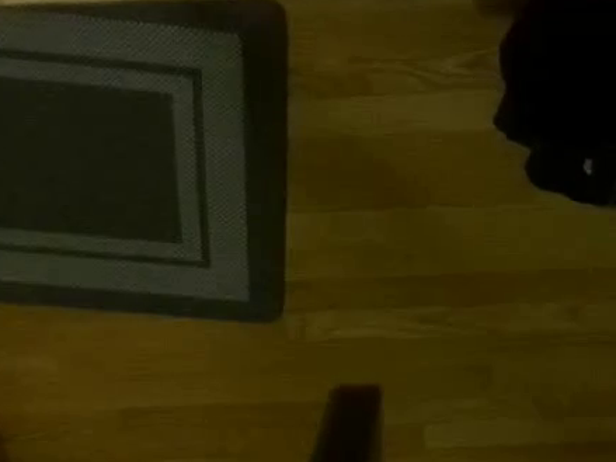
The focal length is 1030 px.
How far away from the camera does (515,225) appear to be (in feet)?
4.598

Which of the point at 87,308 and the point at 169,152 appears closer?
the point at 169,152

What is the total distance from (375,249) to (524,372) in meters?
0.313

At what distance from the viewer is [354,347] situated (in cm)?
154.4

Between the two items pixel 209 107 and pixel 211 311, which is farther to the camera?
pixel 211 311

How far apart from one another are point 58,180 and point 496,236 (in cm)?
59.0

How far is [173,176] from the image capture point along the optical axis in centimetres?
141.8

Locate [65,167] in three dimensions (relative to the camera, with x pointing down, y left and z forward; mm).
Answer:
(-79, 312, 1425)

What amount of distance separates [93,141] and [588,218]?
26.09 inches

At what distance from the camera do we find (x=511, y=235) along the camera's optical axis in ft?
4.627

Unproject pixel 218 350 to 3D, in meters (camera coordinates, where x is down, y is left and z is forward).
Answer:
(0.180, 0.131, 1.571)

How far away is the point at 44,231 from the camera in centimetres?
147.9

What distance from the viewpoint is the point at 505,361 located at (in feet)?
5.019

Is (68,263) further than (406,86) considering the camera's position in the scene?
Yes

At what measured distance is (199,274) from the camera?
1498 millimetres

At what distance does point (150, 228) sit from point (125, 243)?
0.046m

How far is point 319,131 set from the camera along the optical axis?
1.367m

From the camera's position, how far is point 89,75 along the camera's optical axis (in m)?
1.357

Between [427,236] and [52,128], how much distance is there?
19.94 inches

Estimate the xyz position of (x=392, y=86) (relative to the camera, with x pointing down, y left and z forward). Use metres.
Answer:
(-0.182, -0.109, 1.323)

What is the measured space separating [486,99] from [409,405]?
0.527 meters
